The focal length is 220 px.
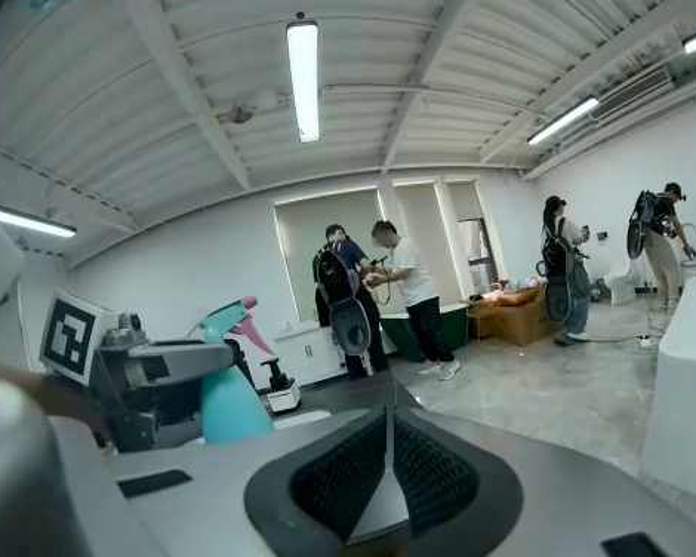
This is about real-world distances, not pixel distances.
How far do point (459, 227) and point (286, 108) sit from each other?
3150 millimetres

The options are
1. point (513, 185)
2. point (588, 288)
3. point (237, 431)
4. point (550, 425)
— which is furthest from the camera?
point (513, 185)

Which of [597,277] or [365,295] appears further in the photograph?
[597,277]

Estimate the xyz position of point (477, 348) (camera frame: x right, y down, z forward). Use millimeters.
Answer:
(1531, 837, 2296)

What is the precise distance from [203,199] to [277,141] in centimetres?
133.0

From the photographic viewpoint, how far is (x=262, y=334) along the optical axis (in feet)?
9.863

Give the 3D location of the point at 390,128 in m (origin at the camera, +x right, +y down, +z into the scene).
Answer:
(0.473, -1.936, 2.570)

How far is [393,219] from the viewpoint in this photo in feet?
10.906

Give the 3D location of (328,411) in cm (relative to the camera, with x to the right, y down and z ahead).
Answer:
(-5.8, 32.2, 49.8)

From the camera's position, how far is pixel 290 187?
10.702ft

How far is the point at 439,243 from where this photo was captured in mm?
3412

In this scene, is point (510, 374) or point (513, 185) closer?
point (510, 374)

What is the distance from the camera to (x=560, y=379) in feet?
3.653

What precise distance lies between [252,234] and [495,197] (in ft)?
13.416

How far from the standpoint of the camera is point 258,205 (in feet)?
10.463

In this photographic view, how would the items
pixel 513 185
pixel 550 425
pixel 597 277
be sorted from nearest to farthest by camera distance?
pixel 550 425 → pixel 597 277 → pixel 513 185

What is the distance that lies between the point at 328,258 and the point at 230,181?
7.158 ft

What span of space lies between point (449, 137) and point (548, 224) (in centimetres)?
200.5

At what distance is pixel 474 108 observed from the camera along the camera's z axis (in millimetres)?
2197

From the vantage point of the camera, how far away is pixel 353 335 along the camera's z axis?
6.094 feet

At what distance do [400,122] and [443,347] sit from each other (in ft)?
8.260

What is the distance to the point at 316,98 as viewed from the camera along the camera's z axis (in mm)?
1565

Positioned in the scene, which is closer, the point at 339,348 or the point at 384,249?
the point at 339,348
